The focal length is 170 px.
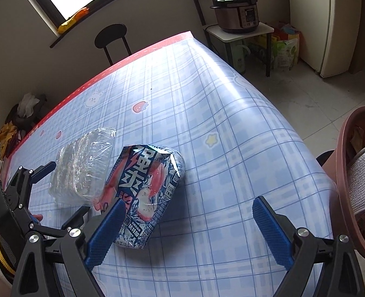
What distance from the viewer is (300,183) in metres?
0.10

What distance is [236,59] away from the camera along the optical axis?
42.58 inches

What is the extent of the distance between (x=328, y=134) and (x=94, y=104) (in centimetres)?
121.3

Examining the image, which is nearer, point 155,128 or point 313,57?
point 155,128

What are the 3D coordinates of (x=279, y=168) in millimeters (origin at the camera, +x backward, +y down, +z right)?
(-118, 16, 78)

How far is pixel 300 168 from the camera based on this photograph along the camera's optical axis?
0.354 ft

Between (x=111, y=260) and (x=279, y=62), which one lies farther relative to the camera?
(x=279, y=62)

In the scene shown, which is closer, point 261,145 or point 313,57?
point 261,145

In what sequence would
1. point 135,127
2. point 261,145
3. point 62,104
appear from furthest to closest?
1. point 62,104
2. point 135,127
3. point 261,145

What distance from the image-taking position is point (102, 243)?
2.93 inches

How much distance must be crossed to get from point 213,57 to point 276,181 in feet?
0.74

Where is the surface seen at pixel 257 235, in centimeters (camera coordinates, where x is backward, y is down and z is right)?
(-11.2, 7.0, 6.0)

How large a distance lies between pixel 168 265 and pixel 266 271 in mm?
95

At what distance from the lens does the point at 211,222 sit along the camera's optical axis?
0.14 m

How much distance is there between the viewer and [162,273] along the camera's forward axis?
137 mm

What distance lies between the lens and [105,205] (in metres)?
0.17

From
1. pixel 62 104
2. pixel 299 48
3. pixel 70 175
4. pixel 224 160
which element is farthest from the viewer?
pixel 299 48

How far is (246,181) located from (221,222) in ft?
0.14

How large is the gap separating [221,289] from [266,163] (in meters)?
0.12

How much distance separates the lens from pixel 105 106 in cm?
31.3

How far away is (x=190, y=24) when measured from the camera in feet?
3.32

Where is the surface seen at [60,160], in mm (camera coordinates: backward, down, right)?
(-229, 19, -209)

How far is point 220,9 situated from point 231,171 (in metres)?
1.02
